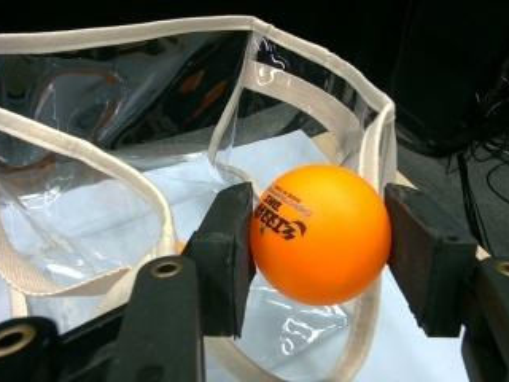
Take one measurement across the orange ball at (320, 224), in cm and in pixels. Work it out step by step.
Physical span ≈ 3.8 cm
Opposite edges: (320, 164), (320, 304)
Span in the image = 304 - 164 = 140 px
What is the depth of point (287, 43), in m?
0.287
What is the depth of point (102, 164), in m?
0.164
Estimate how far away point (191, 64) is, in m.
0.281
